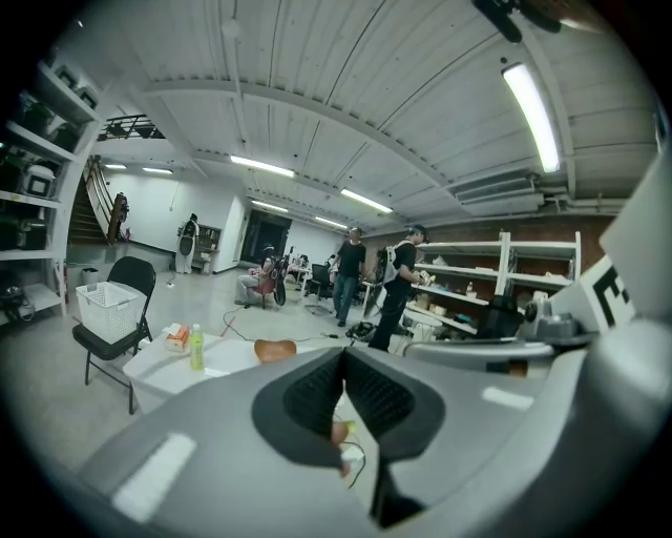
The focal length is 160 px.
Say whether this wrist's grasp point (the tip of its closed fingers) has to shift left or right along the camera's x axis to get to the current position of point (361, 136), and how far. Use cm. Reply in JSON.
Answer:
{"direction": "right", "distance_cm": 24.3}

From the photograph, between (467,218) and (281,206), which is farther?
(281,206)

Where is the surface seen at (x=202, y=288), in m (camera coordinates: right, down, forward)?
(-2.694, 0.396, 2.473)

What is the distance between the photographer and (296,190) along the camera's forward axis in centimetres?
420.4

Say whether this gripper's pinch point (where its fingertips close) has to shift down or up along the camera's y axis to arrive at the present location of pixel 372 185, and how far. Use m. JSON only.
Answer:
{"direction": "up", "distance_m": 1.820}

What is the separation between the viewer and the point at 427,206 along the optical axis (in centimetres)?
327.1

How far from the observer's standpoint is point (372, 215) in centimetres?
496.1

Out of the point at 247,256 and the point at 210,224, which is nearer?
the point at 210,224

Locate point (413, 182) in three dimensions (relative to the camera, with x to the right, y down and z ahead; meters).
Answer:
(1.340, -1.602, 2.594)

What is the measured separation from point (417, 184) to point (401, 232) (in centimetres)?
209.0

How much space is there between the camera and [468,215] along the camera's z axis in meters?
2.62

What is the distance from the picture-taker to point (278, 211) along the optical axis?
204.24 inches

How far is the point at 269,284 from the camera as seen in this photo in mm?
2601

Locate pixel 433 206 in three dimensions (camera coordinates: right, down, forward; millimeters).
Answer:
(2097, -1409, 3189)

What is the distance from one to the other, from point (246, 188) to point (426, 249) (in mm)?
5618

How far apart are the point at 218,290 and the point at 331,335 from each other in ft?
7.90

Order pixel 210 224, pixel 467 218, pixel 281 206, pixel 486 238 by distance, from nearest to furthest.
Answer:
pixel 486 238, pixel 467 218, pixel 210 224, pixel 281 206

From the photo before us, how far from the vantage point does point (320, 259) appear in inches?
228.94

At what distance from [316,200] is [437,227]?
3500 millimetres

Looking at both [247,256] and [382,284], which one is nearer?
[382,284]

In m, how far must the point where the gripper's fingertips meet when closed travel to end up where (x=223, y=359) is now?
0.89

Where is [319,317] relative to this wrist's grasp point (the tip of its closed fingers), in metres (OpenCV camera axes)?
(-0.406, 0.872, 2.731)

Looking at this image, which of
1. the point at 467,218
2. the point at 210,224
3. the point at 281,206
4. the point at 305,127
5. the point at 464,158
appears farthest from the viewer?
the point at 281,206

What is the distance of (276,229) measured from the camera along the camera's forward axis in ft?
18.48

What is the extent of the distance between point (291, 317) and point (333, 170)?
2.89 meters

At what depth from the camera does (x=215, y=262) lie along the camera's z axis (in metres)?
3.67

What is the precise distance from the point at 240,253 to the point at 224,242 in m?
1.49
